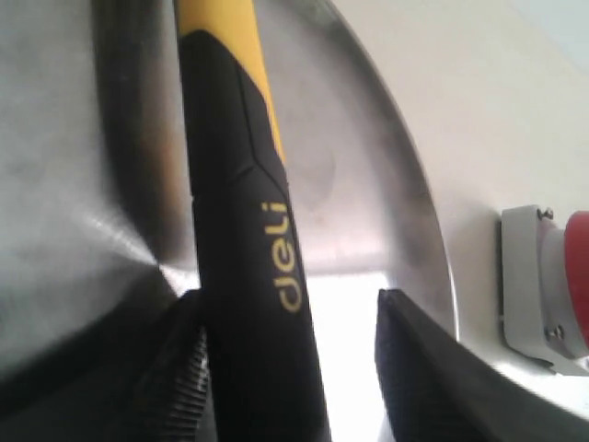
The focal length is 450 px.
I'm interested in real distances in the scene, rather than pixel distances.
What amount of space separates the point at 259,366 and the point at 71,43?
0.10m

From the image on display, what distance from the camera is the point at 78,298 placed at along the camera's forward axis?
113 millimetres

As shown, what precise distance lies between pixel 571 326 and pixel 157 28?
0.24m

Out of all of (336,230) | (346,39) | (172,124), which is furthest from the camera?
(346,39)

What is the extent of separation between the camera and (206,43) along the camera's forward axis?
110 mm

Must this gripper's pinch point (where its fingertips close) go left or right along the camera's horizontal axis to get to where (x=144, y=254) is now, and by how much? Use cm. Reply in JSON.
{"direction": "left", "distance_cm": 4.3}

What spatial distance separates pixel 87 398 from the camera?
6.9 cm

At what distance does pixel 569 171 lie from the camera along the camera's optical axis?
393 mm

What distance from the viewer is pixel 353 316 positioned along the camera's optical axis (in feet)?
0.58

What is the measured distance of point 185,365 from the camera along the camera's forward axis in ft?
0.30

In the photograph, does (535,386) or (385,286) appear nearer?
(385,286)

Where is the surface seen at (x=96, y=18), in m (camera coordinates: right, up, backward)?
(-0.057, 0.053, -0.133)

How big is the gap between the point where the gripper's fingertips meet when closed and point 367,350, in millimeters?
69

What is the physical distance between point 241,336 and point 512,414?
0.157ft

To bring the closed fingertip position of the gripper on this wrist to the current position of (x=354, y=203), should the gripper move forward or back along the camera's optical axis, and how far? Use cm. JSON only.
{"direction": "forward", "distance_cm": 7.1}

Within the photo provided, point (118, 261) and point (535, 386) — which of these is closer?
point (118, 261)

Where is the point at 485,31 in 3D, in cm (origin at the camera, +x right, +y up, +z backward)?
(14.2, 12.5, -33.8)

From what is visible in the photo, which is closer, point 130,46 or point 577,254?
point 130,46

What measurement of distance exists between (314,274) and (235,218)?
7.9 cm

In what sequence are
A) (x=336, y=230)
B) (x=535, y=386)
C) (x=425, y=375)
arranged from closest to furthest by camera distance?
1. (x=425, y=375)
2. (x=336, y=230)
3. (x=535, y=386)

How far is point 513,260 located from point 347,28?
0.16 m

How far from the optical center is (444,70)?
280mm

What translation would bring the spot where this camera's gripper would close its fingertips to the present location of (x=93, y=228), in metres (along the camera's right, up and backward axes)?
(-0.054, 0.024, -0.001)

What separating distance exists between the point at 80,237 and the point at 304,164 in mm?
87

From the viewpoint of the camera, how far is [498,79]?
334 millimetres

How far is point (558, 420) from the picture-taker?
0.209ft

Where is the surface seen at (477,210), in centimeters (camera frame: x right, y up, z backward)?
(10.8, -0.6, -26.8)
